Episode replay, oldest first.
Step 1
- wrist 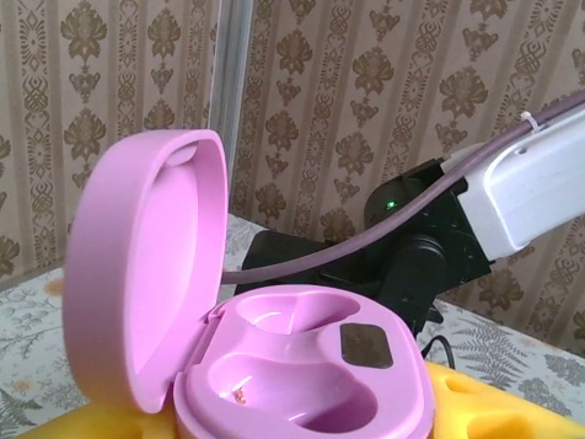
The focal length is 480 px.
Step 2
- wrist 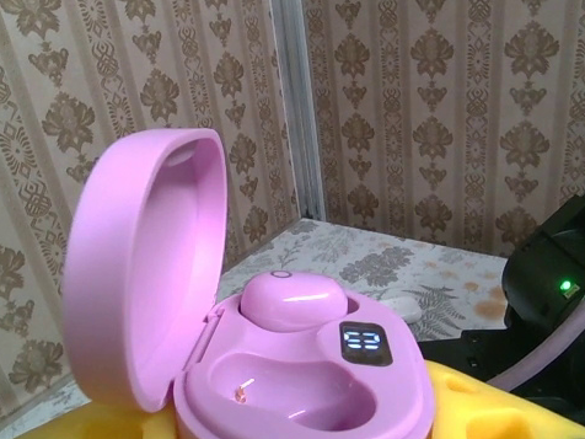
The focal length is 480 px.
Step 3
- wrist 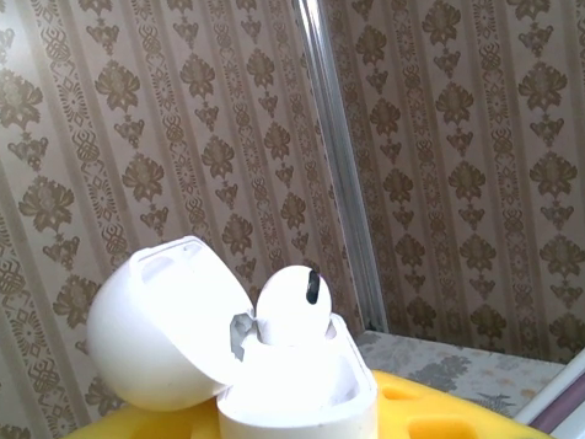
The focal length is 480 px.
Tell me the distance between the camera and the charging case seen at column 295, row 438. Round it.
Around 2 inches
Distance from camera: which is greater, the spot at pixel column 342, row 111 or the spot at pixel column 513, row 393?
The spot at pixel column 342, row 111
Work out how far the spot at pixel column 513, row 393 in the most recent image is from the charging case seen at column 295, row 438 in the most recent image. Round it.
Around 30 inches
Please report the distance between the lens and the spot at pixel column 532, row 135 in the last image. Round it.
Around 29 inches
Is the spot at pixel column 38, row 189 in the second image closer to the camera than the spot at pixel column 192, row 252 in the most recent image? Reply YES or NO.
NO
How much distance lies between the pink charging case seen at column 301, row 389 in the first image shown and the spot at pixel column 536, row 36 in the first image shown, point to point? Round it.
Around 27 inches
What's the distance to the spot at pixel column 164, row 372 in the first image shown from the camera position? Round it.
Around 3 inches
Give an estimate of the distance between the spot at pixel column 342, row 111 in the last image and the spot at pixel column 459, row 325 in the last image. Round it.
Around 19 inches
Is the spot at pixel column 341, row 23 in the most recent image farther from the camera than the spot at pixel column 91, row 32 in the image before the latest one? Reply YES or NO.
YES
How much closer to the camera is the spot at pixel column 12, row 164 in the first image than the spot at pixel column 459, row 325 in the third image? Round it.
14 inches
